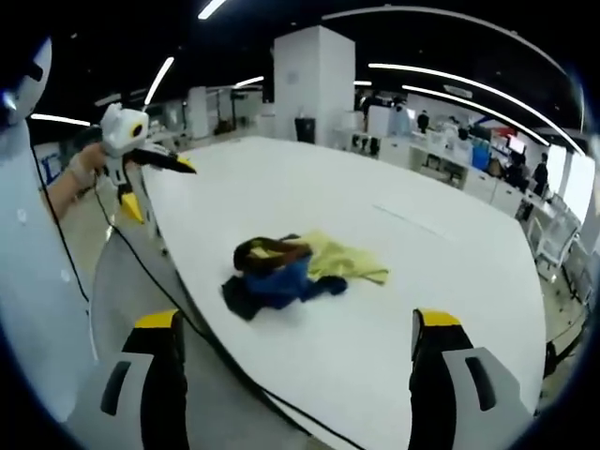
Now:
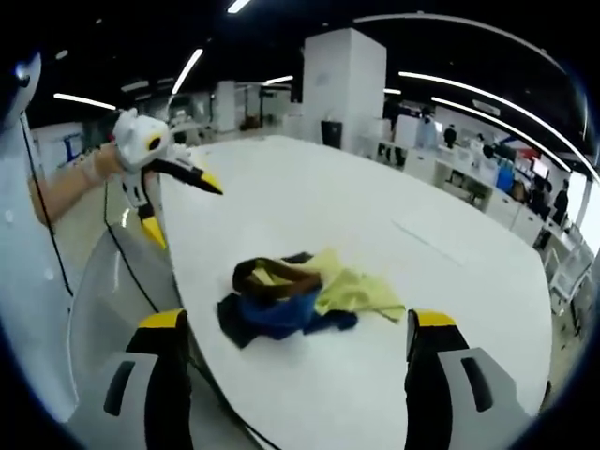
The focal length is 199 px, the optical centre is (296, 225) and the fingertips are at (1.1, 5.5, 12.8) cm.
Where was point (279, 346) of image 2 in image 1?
[280, 315]
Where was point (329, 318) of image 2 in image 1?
[322, 284]
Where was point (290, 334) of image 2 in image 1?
[289, 302]
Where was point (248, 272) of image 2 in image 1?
[247, 251]
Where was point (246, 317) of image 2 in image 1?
[250, 288]
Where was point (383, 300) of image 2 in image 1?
[367, 266]
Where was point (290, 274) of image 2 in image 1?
[282, 247]
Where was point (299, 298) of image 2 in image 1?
[293, 267]
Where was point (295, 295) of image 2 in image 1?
[289, 264]
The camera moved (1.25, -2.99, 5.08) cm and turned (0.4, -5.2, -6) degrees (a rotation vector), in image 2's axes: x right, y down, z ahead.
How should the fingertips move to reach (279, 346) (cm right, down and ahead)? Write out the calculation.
Match in image 1: (280, 315)
Lens distortion: too large to triangulate
Depth by eye ≈ 25.2 cm
Right of the camera ≈ -2.5 cm
Down from the camera ≈ 17.7 cm
Offset = (right, down, depth) − fingertips = (-2.5, 17.7, 25.2) − (1.1, 5.5, 12.8) = (-3.6, 12.2, 12.4) cm
Would closing now pinch that exact spot? no
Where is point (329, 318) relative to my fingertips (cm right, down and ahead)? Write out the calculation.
Match in image 1: (322, 284)
Lens distortion: too large to triangulate
Depth by eye ≈ 27.7 cm
Right of the camera ≈ 5.0 cm
Down from the camera ≈ 14.2 cm
Offset = (right, down, depth) − fingertips = (5.0, 14.2, 27.7) − (1.1, 5.5, 12.8) = (3.9, 8.7, 14.9) cm
Would closing now pinch that exact spot? no
